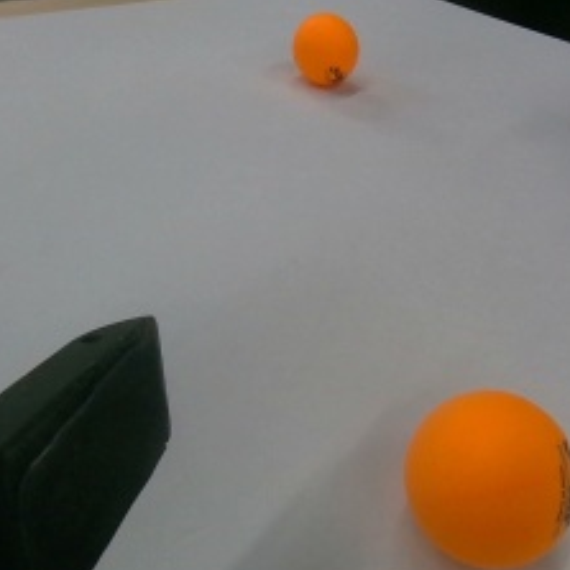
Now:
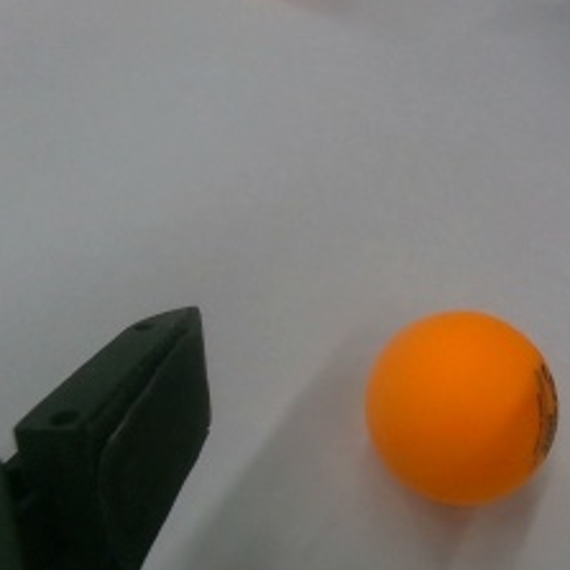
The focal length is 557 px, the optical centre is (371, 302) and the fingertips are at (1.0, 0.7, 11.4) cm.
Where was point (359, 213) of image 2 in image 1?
[393, 298]
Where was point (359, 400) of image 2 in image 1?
[392, 470]
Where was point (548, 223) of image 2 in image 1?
out of view
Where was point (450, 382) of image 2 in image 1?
[480, 450]
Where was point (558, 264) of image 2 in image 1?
out of view
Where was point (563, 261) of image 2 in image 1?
out of view
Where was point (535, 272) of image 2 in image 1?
[558, 357]
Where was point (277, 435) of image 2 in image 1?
[313, 501]
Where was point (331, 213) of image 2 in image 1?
[367, 298]
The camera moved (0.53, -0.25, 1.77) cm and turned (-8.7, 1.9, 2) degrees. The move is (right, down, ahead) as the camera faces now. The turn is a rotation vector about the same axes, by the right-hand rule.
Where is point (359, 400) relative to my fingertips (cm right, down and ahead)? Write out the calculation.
Match in image 1: (392, 470)
Lens distortion: small
With the camera's turn undone = (392, 470) rotated by (8.7, -1.9, -2) degrees = (377, 381)
Shift in y = 381 − 400 = -19 px
Pixels from centre = 381 − 302 = 79 px
Depth = (focal length × move down − pixels from centre × move ahead) / shift = (557 × (-0.25) − 79 × 1.77) / (-19) = (-139.25 − 139.83) / (-19) = -279.08 / (-19) = 14.7 cm
Right of the camera = (x − centre x) × depth / focal length = (359 − 371) × 14.7 / 557 = -0.3 cm
Down from the camera = (y − centre y) × depth / focal length = (400 − 302) × 14.7 / 557 = 2.6 cm
Offset = (right, down, depth) − fingertips = (-0.3, 2.6, 14.7) − (1.0, 0.7, 11.4) = (-1.3, 1.9, 3.3) cm
Between the fingers? no
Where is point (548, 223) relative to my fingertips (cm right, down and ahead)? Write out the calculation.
Match in image 1: out of view, so can't triangulate
Depth ≈ 19.8 cm
Right of the camera = (x − centre x) × depth / focal length = (548 − 371) × 19.8 / 557 = 6.3 cm
Down from the camera = (y − centre y) × depth / focal length = (223 − 302) × 19.8 / 557 = -2.8 cm
Offset = (right, down, depth) − fingertips = (6.3, -2.8, 19.8) − (1.0, 0.7, 11.4) = (5.3, -3.5, 8.4) cm
Between the fingers? no
